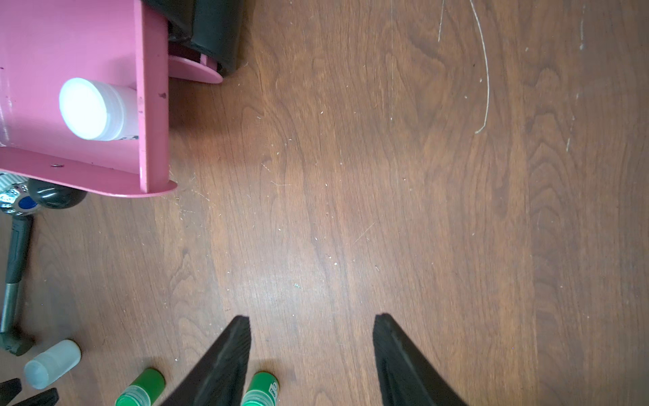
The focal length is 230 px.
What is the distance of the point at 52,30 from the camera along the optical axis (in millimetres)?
168

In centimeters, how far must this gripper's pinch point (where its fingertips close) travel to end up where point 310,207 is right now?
13.5

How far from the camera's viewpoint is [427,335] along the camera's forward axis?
22.0 cm

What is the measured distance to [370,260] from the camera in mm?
220

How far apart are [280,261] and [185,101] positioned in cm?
17.8

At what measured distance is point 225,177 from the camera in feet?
0.76

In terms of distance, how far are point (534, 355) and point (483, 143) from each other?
189mm

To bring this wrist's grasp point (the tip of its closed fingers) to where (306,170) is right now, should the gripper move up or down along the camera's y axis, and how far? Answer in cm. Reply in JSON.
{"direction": "up", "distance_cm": 7.8}

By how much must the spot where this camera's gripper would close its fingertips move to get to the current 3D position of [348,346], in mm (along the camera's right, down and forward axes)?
(33, 90, 139)

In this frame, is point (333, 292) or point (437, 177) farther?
point (333, 292)

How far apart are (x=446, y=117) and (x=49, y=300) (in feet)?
1.59

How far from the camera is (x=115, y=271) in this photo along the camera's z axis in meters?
0.26

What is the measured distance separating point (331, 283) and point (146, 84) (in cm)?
20.5

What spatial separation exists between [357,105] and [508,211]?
15.7 cm

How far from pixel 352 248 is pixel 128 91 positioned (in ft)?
0.67

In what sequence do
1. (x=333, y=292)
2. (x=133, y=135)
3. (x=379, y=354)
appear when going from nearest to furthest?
1. (x=379, y=354)
2. (x=133, y=135)
3. (x=333, y=292)

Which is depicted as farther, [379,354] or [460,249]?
[460,249]

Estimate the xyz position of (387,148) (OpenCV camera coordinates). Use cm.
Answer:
(6.5, -4.4, 20.6)

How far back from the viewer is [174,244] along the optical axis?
249mm

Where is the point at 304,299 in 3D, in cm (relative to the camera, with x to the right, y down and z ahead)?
(-1.2, 9.6, 23.5)

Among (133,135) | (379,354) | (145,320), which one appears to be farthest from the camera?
(145,320)

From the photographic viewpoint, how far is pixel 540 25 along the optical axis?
0.585 feet

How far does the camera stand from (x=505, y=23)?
7.14 inches

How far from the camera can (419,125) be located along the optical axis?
200mm

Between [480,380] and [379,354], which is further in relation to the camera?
[480,380]

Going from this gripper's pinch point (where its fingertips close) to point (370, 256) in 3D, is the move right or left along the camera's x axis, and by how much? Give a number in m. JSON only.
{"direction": "right", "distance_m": 0.053}

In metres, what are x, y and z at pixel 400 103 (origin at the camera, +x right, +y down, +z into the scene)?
(0.074, -0.080, 0.200)
